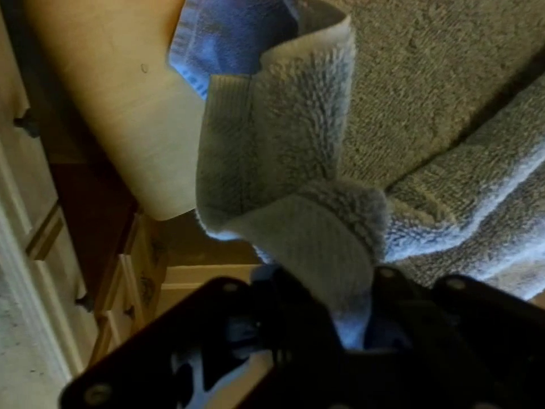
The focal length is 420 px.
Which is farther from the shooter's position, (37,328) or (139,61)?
(139,61)

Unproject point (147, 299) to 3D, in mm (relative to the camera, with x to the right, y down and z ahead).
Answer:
(-343, 261, 1120)

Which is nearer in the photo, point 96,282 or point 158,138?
point 158,138

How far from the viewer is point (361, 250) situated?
0.429 feet

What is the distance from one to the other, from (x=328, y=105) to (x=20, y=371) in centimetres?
55.7

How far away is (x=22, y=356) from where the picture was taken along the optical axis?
0.496 m

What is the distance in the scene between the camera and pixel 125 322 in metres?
0.882

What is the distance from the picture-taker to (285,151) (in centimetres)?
15.2

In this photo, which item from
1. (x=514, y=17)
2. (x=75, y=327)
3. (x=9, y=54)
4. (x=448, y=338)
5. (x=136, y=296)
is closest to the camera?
(x=448, y=338)

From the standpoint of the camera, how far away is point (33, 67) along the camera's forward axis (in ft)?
3.185

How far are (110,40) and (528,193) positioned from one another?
596 mm

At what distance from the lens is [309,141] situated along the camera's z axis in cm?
15.0

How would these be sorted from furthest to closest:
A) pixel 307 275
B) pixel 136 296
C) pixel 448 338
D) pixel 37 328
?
pixel 136 296 → pixel 37 328 → pixel 307 275 → pixel 448 338

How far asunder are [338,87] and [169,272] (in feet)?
4.225

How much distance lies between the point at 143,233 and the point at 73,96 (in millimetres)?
476

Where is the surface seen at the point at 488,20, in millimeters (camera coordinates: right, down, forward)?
(128, -110, 260)

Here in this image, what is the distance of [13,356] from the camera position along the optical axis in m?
0.494

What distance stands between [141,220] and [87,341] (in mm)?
477

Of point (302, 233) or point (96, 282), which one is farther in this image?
point (96, 282)

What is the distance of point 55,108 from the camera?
106.2 cm

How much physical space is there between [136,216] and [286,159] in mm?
959

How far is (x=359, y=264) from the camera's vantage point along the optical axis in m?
0.128

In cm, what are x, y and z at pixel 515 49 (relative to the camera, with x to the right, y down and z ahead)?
(14.4, -9.2, 25.9)
